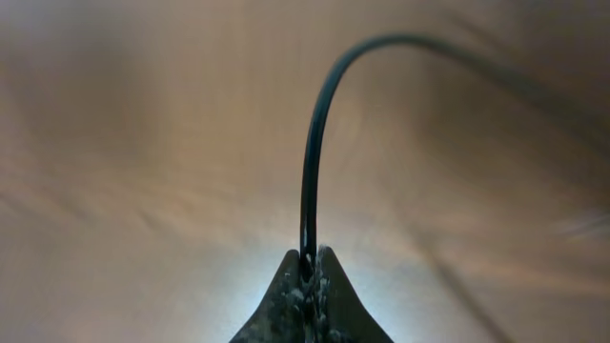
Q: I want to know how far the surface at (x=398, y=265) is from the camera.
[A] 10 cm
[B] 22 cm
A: B
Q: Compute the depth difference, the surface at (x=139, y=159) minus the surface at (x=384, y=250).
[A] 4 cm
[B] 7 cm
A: B
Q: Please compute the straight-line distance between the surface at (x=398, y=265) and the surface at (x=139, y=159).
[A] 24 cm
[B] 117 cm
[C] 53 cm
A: A
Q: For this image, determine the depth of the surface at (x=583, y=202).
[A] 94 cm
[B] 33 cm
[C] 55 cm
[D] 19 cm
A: D
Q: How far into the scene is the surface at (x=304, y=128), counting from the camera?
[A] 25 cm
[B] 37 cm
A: A
